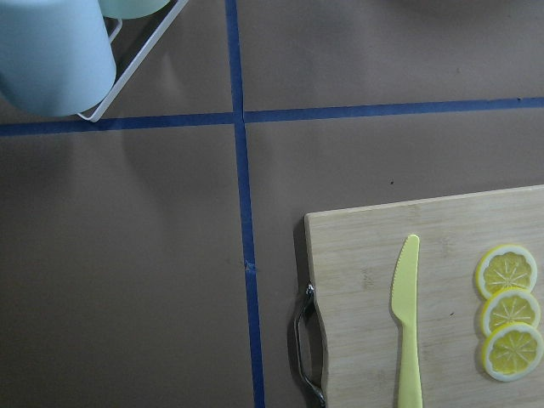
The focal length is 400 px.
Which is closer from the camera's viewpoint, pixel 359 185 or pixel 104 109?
pixel 104 109

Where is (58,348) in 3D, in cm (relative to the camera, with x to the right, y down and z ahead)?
(-18.3, 12.1, 33.6)

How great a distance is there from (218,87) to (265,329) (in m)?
0.218

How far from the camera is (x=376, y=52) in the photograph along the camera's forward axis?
1.177 feet

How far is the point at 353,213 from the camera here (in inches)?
13.76

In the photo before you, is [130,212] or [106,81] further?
[130,212]

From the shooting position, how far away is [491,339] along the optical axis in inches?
14.24

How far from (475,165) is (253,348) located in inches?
10.48

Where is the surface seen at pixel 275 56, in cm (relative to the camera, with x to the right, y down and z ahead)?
(0.3, -13.2, 34.9)

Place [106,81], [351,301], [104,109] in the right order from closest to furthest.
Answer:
[106,81] < [104,109] < [351,301]

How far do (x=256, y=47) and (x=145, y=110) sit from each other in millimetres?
111

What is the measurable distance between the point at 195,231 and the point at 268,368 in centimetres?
14.0

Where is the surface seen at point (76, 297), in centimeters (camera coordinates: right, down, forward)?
(-16.7, 7.8, 33.7)

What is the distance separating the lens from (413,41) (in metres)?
0.362

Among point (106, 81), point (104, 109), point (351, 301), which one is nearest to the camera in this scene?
point (106, 81)

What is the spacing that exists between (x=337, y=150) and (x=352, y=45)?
0.311 feet

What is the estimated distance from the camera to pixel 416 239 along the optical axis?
35.6cm

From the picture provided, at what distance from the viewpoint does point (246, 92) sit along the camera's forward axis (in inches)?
13.69

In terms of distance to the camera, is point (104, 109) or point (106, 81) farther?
point (104, 109)

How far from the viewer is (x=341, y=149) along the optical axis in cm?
35.8

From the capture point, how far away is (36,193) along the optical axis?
33.1 cm

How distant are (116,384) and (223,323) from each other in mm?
106

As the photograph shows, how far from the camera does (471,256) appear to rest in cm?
36.1
